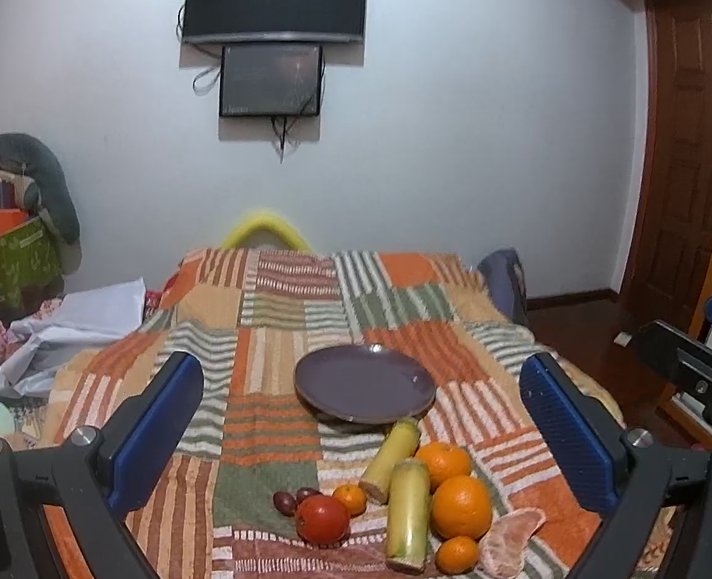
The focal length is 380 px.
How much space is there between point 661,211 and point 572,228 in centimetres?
58.3

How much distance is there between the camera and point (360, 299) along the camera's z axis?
773 millimetres

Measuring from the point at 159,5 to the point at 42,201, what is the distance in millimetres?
958

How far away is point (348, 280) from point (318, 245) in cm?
83.2

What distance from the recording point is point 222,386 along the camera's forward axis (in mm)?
488

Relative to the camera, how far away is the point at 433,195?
5.365ft

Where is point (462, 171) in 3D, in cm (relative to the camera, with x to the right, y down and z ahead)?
(48.5, -52.6, 161.6)

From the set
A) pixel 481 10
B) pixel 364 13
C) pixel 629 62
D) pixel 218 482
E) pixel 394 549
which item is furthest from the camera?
pixel 629 62

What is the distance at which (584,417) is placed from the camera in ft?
0.250

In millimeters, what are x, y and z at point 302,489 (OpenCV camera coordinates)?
(-52, 199, 339)

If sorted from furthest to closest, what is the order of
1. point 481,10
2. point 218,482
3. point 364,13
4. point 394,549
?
point 481,10
point 364,13
point 218,482
point 394,549

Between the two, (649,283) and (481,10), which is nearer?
(481,10)

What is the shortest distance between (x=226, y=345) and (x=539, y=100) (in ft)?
5.784

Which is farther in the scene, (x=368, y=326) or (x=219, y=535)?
(x=368, y=326)

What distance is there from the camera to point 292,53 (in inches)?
48.13

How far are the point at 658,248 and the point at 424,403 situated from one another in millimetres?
2053

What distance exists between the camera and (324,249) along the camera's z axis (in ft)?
5.402

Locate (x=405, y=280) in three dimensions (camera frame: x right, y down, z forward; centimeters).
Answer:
(10.7, -1.8, 81.2)

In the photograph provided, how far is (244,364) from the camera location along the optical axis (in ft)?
1.783

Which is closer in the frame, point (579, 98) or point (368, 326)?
point (368, 326)

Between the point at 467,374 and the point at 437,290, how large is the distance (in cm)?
25.6

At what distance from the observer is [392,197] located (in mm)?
1607

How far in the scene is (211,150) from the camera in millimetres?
1386
